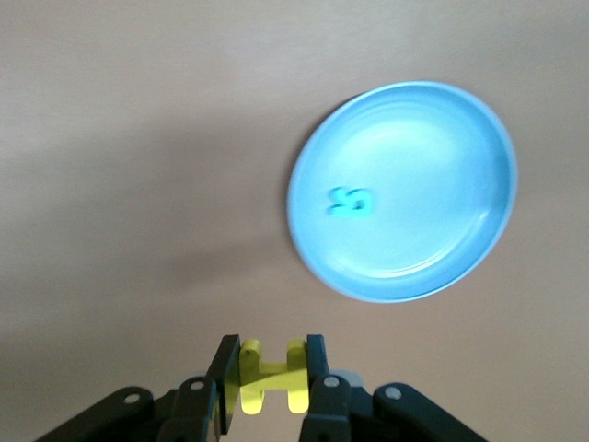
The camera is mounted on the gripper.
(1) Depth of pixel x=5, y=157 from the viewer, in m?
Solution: Approximately 0.29 meters.
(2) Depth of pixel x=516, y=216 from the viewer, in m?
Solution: Approximately 0.35 meters.
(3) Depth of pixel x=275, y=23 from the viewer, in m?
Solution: Approximately 0.27 meters.
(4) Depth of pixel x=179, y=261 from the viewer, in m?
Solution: Approximately 0.33 meters.
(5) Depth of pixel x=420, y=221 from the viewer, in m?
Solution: Approximately 0.33 meters.
